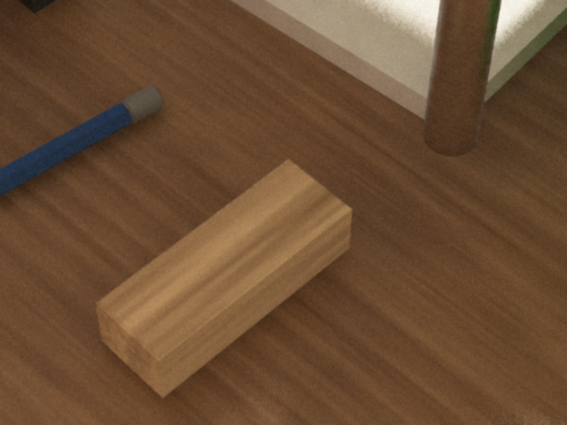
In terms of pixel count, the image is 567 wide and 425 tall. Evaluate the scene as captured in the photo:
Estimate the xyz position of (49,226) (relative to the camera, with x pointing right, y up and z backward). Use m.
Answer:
(-0.074, -0.004, -0.461)

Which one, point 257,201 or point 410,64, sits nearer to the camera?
point 257,201

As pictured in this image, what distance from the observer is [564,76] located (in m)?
0.502

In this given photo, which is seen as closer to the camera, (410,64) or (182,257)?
(182,257)

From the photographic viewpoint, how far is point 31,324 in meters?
0.438

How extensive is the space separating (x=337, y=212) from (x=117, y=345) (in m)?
0.076

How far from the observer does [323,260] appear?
447 mm

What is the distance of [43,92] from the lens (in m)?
0.495

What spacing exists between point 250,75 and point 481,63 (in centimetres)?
9.0

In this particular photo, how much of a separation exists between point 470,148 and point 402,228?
0.040m

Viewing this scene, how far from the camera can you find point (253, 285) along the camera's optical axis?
0.422 metres

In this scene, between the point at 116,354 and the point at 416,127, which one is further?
the point at 416,127

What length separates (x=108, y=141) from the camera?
1.583 ft

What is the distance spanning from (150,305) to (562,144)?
0.154 meters

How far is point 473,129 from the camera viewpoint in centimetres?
47.2

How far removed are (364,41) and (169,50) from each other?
0.068 meters

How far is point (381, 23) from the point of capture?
503 millimetres

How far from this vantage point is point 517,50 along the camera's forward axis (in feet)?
1.624

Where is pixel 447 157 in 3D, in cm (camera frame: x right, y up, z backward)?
(5.4, 1.8, -48.0)

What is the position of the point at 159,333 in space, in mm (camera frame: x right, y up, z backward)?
(-35, -34, -410)

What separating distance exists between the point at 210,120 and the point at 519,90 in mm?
106
